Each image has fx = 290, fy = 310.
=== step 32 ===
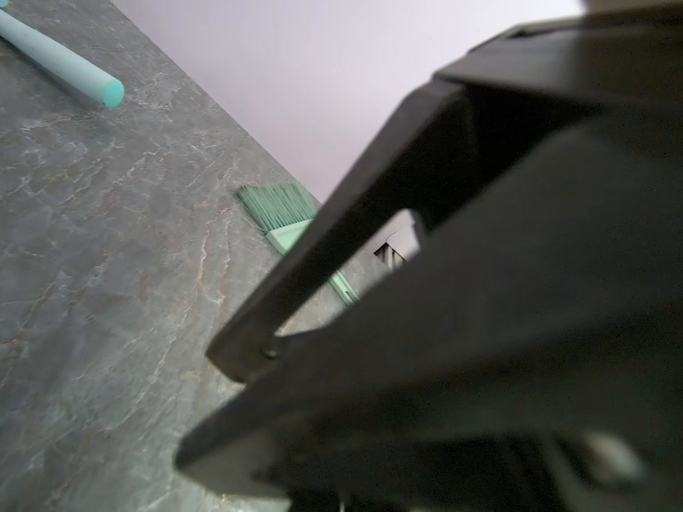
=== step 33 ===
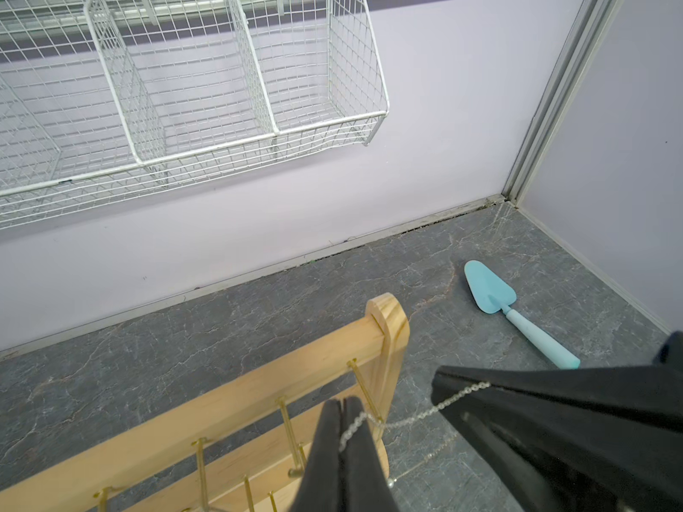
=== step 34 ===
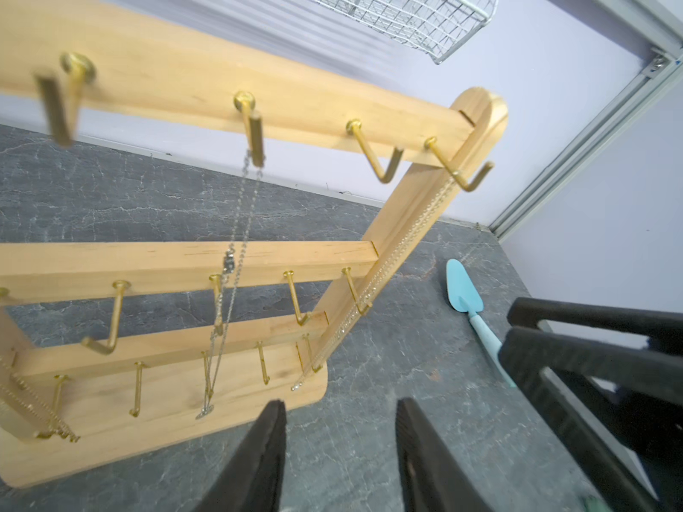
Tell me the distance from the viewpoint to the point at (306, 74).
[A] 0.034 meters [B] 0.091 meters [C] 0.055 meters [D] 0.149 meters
[B]

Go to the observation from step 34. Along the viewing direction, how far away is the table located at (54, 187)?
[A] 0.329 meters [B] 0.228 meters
[A]

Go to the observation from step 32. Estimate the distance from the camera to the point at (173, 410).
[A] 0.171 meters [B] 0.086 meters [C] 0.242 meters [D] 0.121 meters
[A]

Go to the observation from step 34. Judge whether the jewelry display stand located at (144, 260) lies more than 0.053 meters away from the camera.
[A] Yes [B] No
[A]

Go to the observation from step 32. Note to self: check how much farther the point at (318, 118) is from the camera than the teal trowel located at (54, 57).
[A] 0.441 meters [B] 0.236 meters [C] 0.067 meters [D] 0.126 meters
[B]

